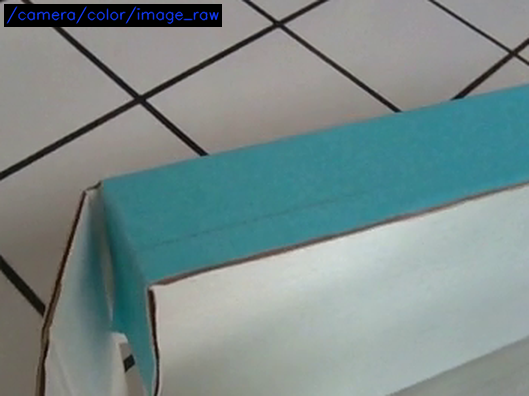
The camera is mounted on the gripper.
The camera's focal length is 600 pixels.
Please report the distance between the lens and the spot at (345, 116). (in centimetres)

30.7 centimetres

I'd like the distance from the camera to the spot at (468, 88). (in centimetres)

33.7 centimetres

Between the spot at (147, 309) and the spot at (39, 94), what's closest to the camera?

The spot at (147, 309)

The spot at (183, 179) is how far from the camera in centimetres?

10.7 centimetres

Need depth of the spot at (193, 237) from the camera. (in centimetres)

9.9 centimetres

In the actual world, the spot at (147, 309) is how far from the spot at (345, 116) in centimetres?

22.4 centimetres

